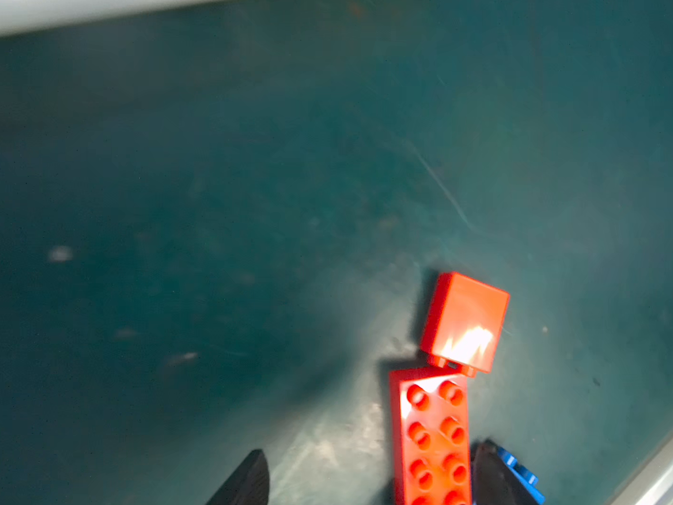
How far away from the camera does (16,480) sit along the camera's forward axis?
138 mm

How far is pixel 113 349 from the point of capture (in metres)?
0.142

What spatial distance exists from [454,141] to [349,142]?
55 millimetres

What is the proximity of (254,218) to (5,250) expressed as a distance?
0.093 meters

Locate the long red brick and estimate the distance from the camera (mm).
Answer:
[433, 452], 135 mm

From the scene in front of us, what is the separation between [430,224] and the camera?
0.158 metres

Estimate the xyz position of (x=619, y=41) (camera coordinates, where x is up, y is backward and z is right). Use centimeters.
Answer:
(11.8, -17.3, 16.9)

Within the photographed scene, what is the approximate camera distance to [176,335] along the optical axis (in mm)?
145

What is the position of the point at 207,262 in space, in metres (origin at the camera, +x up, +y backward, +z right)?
(-0.004, -0.147, -0.055)

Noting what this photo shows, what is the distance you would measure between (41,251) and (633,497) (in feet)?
1.064

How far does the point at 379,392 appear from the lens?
0.153 metres

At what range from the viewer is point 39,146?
5.61 inches

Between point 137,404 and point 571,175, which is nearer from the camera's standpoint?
point 137,404

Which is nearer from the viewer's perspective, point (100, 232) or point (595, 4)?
point (100, 232)

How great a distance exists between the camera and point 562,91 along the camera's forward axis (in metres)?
0.168

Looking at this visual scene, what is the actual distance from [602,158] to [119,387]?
268 mm

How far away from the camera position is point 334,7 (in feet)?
0.511
